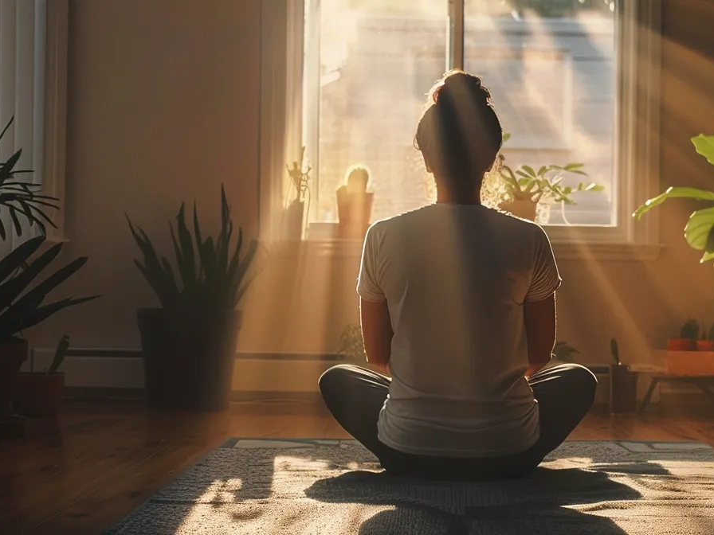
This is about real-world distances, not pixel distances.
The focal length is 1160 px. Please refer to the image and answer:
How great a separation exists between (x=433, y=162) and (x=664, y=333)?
98.3 inches

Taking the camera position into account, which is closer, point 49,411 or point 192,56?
point 49,411

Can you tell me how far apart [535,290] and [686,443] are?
1150mm

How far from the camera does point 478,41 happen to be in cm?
475

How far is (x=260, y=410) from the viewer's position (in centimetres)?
429

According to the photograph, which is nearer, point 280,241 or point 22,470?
point 22,470

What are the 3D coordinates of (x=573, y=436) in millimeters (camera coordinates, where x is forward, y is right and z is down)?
(3465, 653, 512)

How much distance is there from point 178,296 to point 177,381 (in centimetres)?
31

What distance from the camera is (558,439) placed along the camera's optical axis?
2.59 metres

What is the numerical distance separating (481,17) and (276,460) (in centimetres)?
251

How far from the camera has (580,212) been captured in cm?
471

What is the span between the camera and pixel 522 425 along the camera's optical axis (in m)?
2.41

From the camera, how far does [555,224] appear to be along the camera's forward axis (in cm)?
469

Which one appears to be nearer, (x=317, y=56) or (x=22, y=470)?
(x=22, y=470)

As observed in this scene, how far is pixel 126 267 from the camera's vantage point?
4.72 metres

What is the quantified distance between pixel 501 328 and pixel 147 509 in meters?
0.76

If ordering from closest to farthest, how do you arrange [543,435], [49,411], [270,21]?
[543,435] < [49,411] < [270,21]

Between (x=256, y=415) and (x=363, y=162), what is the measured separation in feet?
4.01

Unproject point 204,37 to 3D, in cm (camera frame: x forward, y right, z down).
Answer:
(469, -60, -92)

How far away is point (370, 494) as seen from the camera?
2305 millimetres

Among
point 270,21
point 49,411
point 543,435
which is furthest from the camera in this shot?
point 270,21

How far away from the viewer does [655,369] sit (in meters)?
4.37

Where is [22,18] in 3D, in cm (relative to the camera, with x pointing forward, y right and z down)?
(464, -129, -97)
